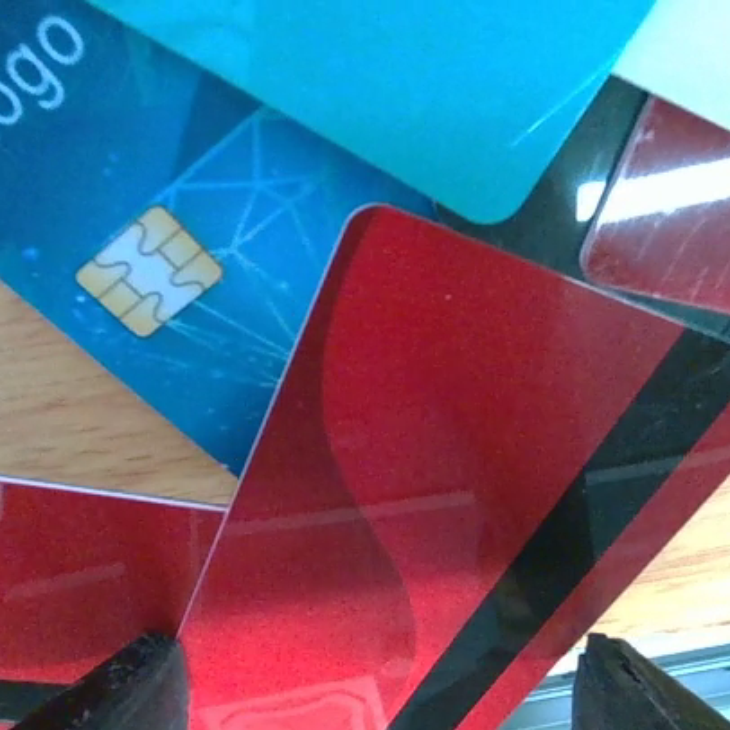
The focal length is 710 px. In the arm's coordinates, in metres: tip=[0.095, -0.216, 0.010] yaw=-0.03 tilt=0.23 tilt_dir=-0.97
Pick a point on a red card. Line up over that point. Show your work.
Red card: pixel (711, 223)
Going straight down, the gripper lands at: (377, 656)
Error right in the picture: about 0.030 m
Error up in the picture: about 0.061 m
Picture right, in the arm's axes = (cos(yaw), sin(yaw)) = (cos(-0.03), sin(-0.03)) = (1.000, -0.030)
Picture up, in the arm's axes = (-sin(yaw), cos(yaw)) = (0.030, 1.000)
Move = error right * picture right + error up * picture up = 0.030 * (1.000, -0.030) + 0.061 * (0.030, 1.000) = (0.032, 0.060) m
Goal = tip + move = (0.095, -0.216) + (0.032, 0.060) = (0.127, -0.156) m
Distance to move = sqrt(0.032^2 + 0.060^2) = 0.068 m
Lined up already (within 0.02 m)? 0.068 >= 0.02, so no
